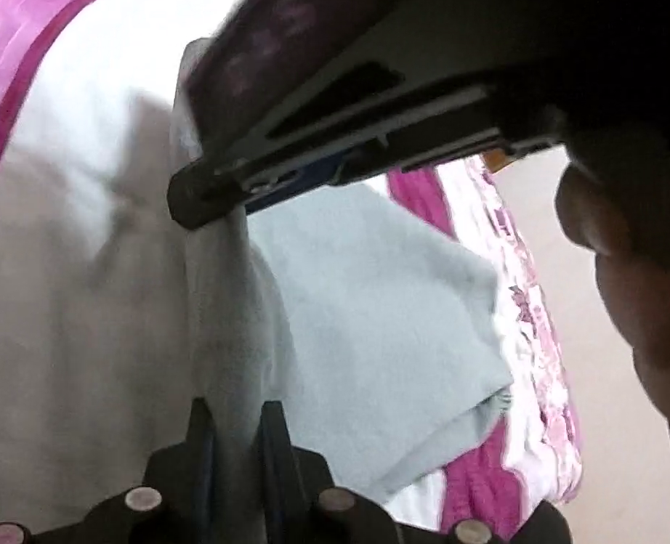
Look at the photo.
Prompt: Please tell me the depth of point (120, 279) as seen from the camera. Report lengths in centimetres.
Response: 13 cm.

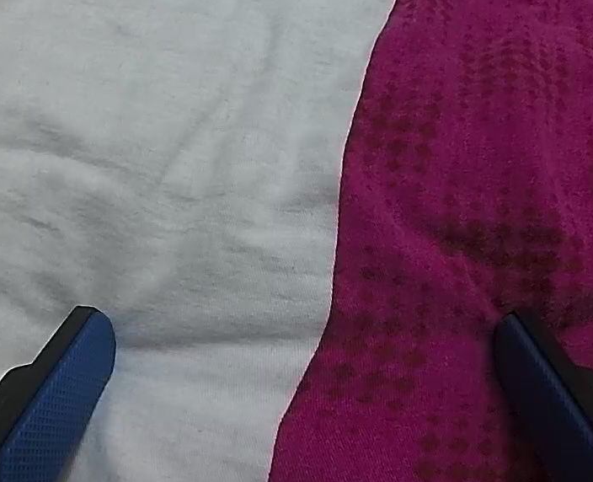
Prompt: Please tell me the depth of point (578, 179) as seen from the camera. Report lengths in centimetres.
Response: 12 cm.

